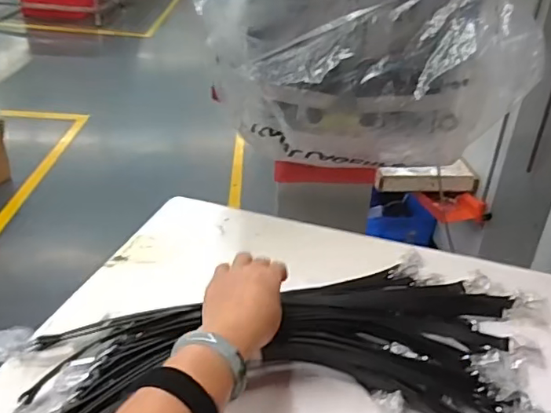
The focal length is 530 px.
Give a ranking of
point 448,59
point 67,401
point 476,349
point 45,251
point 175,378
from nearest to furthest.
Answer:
point 175,378 < point 67,401 < point 476,349 < point 448,59 < point 45,251

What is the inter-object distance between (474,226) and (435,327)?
138.9 cm

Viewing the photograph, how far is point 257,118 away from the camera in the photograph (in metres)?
0.745

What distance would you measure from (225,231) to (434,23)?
0.416 metres

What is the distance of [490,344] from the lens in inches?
23.72

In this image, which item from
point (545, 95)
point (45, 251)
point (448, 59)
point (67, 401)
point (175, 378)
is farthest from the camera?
point (45, 251)

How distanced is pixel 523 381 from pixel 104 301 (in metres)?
0.498

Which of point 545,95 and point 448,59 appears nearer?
point 448,59

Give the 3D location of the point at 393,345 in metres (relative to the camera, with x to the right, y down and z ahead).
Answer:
(0.135, 0.158, 0.593)

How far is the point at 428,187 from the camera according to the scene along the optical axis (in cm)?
196.6

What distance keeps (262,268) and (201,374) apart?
142 mm

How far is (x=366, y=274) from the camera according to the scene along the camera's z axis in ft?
2.360

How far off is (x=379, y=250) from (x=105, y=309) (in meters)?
0.371

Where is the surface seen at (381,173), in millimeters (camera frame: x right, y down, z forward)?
(389, -122, 1921)

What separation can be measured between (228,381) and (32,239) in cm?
239.8

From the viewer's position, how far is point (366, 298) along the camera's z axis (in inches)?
26.67

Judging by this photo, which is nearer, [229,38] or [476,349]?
[476,349]

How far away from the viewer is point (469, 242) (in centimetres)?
194.0

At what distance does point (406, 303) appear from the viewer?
0.670 metres

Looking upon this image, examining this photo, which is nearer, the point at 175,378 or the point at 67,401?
the point at 175,378

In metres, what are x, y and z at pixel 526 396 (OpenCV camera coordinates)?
(0.269, 0.203, 0.544)

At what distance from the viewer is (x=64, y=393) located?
52.9 centimetres

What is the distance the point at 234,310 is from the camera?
1.572ft
